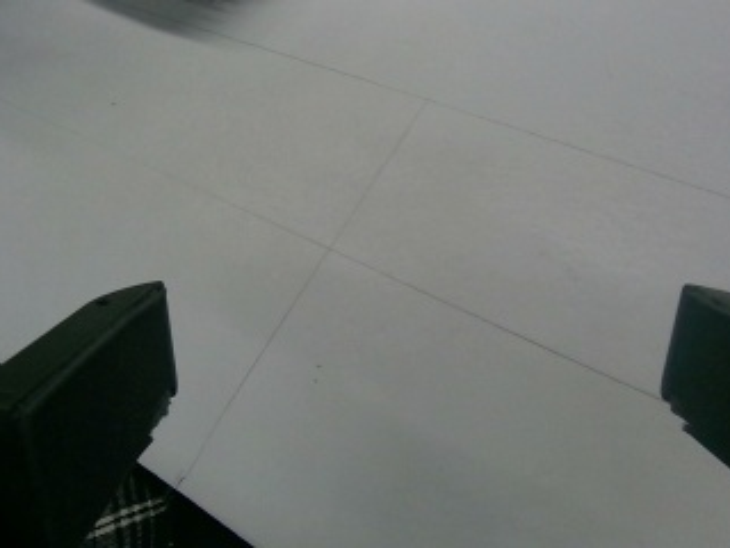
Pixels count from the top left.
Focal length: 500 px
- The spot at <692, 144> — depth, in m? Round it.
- 0.21 metres
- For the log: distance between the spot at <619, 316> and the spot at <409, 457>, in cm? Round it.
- 9 centimetres
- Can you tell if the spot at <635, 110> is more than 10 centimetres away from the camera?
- yes
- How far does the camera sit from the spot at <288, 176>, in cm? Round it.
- 23 centimetres
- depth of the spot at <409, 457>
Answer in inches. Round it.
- 7 inches
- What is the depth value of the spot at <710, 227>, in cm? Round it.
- 19 centimetres
